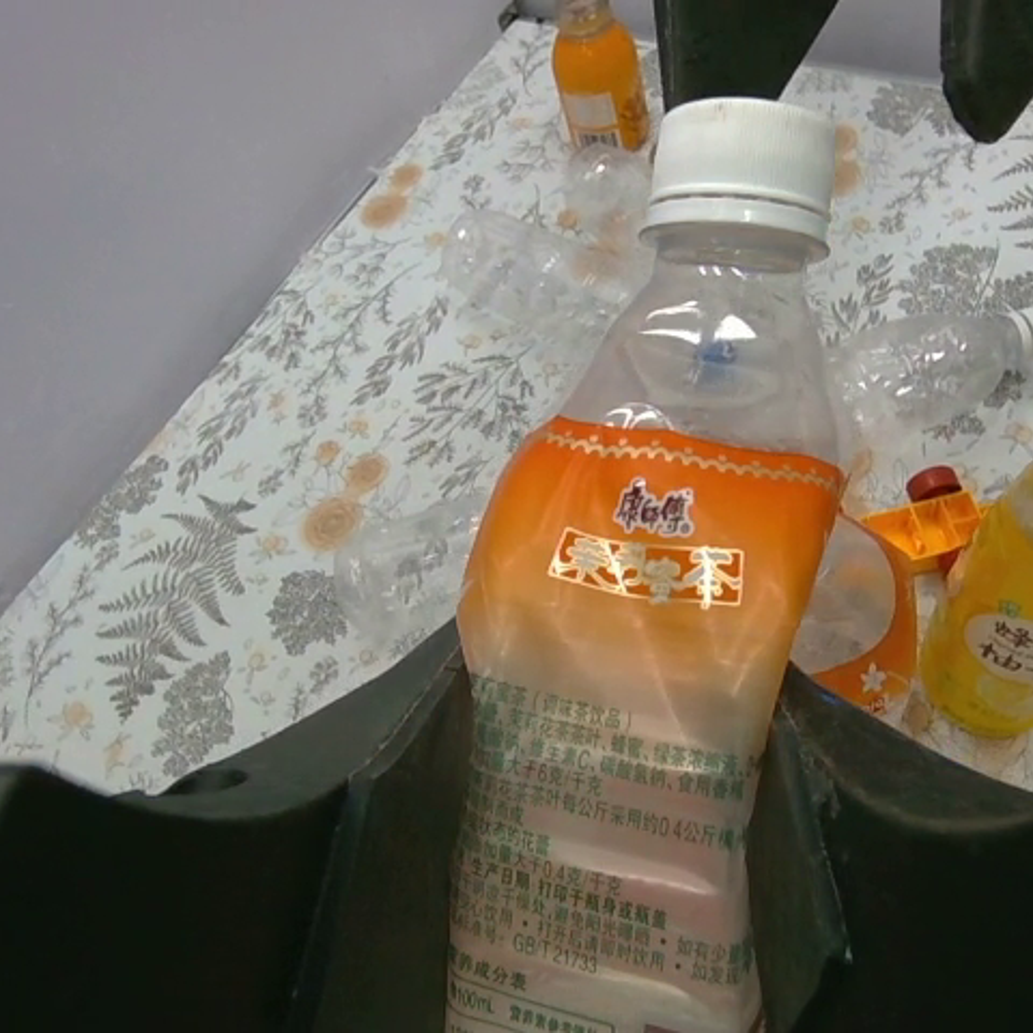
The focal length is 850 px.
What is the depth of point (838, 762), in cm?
8.0
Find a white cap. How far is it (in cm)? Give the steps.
Location: (741, 160)
Edges: (654, 159), (831, 181)
Span in pixels = sqrt((831 - 654)**2 + (181 - 159)**2) = 178 px
True span ~ 2.9 cm
Depth = focal length * true span / span in pixels = 850 * 2.9 / 178 = 13.8 cm
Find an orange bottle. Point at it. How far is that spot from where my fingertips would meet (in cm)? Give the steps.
Where the fingertips would meet: pixel (603, 626), depth ~ 14.9 cm
Orange bottle: pixel (597, 69), depth ~ 59.8 cm
Ahead = object depth - fingertip depth = 59.8 - 14.9 = 44.9 cm
Right of the fingertips ~ -0.9 cm
Down from the fingertips ~ -34.2 cm
Distance = sqrt(ahead**2 + right**2 + down**2) = sqrt(44.9**2 + (-0.9)**2 + (-34.2)**2) = 56.4 cm
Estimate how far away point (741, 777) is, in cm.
9.8
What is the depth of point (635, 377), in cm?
12.2
